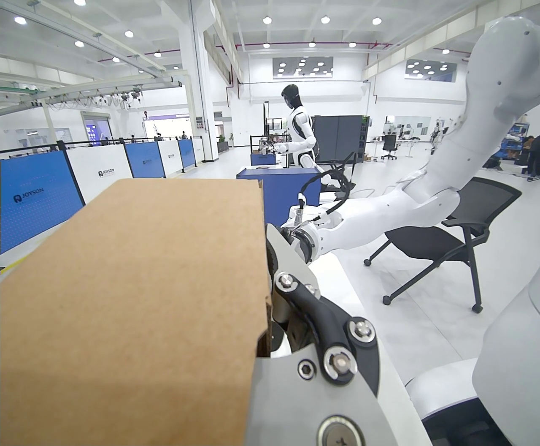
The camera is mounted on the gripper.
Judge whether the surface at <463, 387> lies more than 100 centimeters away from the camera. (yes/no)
no
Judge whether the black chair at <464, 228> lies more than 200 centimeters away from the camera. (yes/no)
no
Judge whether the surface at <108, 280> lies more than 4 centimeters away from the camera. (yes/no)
yes
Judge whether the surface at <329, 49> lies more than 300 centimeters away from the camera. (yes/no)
yes
